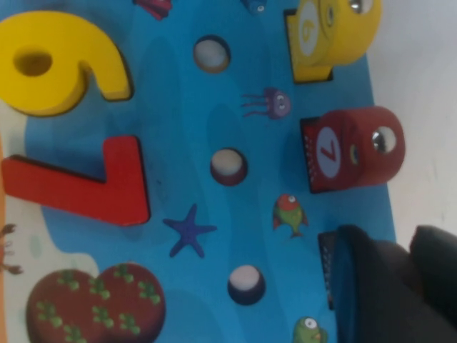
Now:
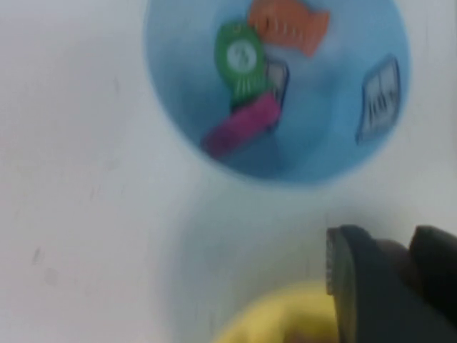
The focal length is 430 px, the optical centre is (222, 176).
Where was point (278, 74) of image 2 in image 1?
out of view
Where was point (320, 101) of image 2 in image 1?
out of view
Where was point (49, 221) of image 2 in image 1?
out of view
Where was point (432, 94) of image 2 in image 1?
out of view
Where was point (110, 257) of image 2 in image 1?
out of view
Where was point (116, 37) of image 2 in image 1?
out of view
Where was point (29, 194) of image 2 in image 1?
out of view
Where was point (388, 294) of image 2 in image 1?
on the gripper
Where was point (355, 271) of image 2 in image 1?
on the gripper
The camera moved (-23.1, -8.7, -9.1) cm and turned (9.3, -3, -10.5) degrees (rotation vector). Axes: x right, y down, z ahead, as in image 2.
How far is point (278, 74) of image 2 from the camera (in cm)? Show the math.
Same point in image 1: out of view, so can't triangulate
Depth by eye ≈ 24.7 cm
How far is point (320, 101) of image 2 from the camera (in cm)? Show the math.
Same point in image 1: out of view, so can't triangulate
Depth by eye ≈ 25.0 cm
